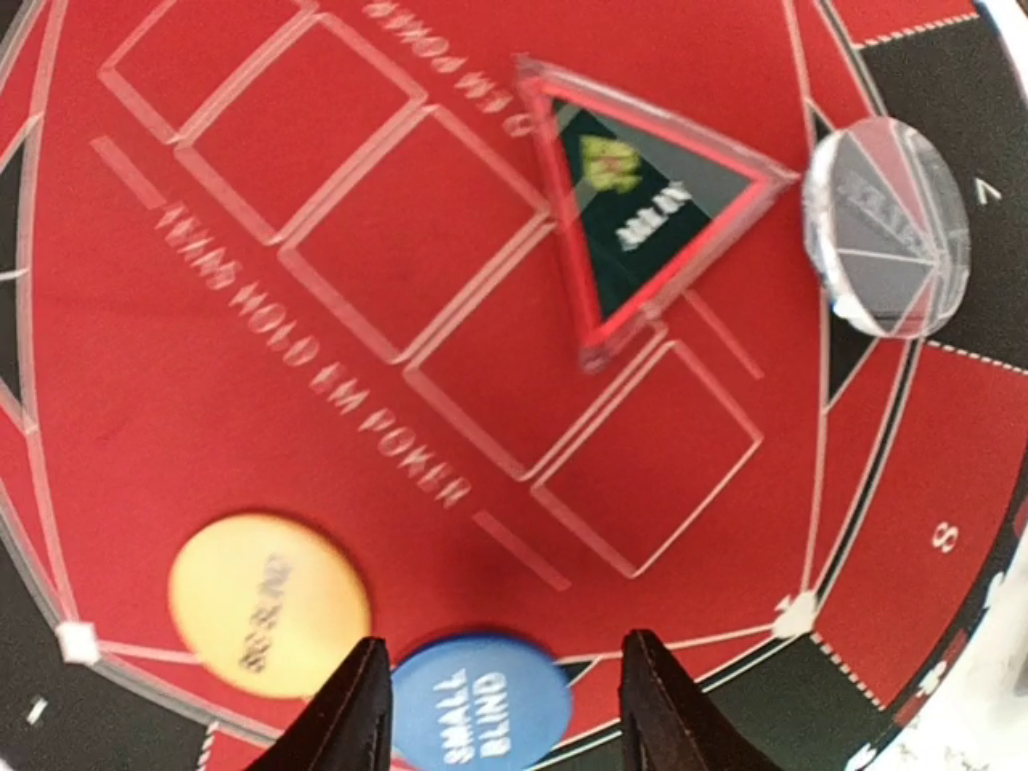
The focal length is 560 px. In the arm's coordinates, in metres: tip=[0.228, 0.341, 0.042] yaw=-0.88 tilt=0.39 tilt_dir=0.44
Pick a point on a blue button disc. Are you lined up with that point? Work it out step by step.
Blue button disc: at (484, 699)
Spot straight below the gripper: (493, 596)
Gap right in the picture ≈ -0.004 m
Gap up in the picture ≈ -0.028 m
Picture right, in the arm's axes = (cos(yaw), sin(yaw)) = (cos(-0.88), sin(-0.88)) = (0.637, -0.771)
Picture up, in the arm's axes = (-sin(yaw), cos(yaw)) = (0.771, 0.637)
Move = gap right × picture right + gap up × picture up = -0.004 × (0.637, -0.771) + (-0.028) × (0.771, 0.637) = (-0.024, -0.015) m
Target = tip + move = (0.228, 0.341) + (-0.024, -0.015) = (0.204, 0.326) m
Distance to move = √((-0.024)² + (-0.015)²) = 0.028 m
Lined up (within 0.02 m)? 0.028 ≥ 0.02, so no
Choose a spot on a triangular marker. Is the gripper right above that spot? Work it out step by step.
Triangular marker: at (654, 193)
Spot straight below the gripper: (493, 596)
Gap right in the picture ≈ 0.035 m
Gap up in the picture ≈ 0.090 m
Picture right, in the arm's axes = (cos(yaw), sin(yaw)) = (cos(-0.88), sin(-0.88)) = (0.637, -0.771)
Picture up, in the arm's axes = (-sin(yaw), cos(yaw)) = (0.771, 0.637)
Move = gap right × picture right + gap up × picture up = 0.035 × (0.637, -0.771) + 0.090 × (0.771, 0.637) = (0.092, 0.030) m
Target = tip + move = (0.228, 0.341) + (0.092, 0.030) = (0.320, 0.371) m
Distance to move = √(0.092² + 0.030²) = 0.097 m
Lined up (within 0.02 m)? 0.097 ≥ 0.02, so no
